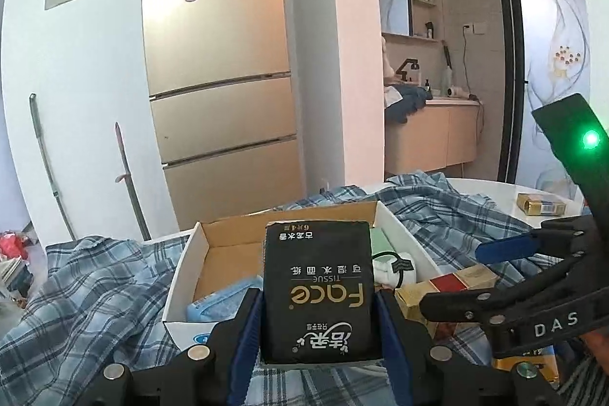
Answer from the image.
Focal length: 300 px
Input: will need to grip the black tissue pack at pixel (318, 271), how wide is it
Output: Around 4.3 centimeters across.
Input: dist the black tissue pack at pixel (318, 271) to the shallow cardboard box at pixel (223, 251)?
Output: Around 28.0 centimeters.
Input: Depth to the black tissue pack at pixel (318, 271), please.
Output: About 11.8 centimeters from the camera.
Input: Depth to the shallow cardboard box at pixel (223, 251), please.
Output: Approximately 36.9 centimeters.
